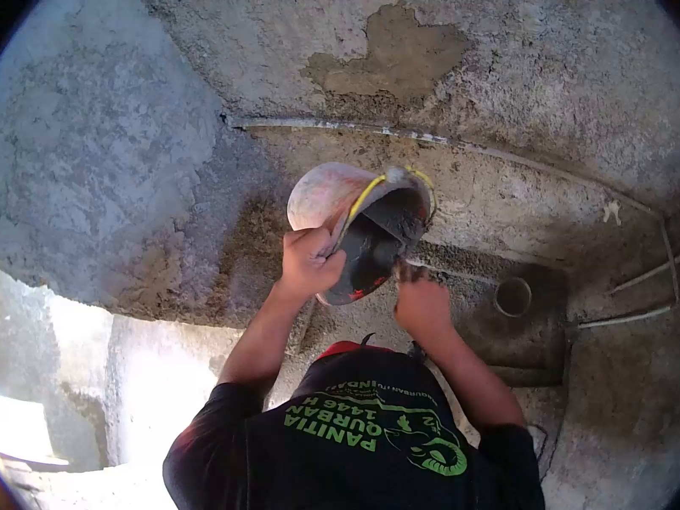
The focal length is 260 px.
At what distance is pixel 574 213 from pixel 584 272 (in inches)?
27.54

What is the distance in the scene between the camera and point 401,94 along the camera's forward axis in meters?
0.601

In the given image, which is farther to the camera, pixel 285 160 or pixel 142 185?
pixel 285 160

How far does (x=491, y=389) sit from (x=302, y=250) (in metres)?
0.372

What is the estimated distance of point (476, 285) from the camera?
1422mm

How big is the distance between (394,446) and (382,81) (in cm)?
75.9

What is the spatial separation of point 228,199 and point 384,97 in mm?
707

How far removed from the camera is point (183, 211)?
2.518 ft

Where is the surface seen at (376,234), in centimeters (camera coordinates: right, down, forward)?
(8.7, -5.0, 62.1)

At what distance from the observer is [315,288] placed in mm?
376

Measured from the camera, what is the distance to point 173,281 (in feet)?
2.505

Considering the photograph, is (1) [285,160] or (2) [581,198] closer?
(2) [581,198]

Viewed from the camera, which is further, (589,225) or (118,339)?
(118,339)

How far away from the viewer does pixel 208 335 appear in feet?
5.557

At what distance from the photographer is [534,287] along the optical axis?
1238mm

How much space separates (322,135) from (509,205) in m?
0.803

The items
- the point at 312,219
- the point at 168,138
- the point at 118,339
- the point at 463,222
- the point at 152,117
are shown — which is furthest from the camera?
the point at 118,339

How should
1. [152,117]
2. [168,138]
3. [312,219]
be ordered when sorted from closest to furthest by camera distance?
[312,219] < [152,117] < [168,138]

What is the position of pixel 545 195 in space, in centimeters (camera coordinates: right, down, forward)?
(76.5, -23.0, 73.9)

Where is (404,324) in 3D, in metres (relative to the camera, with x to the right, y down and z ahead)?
(0.109, 0.117, 0.423)

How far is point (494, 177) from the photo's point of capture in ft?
2.640

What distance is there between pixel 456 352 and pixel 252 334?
32.9cm

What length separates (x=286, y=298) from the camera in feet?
1.250
